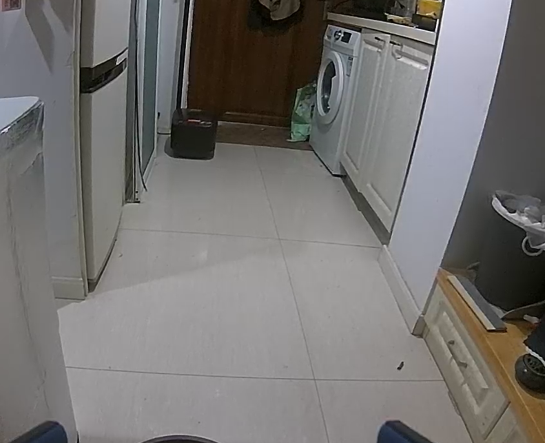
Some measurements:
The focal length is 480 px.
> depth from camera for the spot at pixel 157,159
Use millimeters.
2618 millimeters
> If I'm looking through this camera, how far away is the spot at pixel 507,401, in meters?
0.971 meters
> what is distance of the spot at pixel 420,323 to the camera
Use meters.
1.481 meters
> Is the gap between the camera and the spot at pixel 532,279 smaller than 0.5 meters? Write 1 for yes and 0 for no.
0
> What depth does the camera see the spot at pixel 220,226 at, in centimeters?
198.2 centimeters
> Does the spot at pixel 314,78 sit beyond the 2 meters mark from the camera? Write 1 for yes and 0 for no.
1
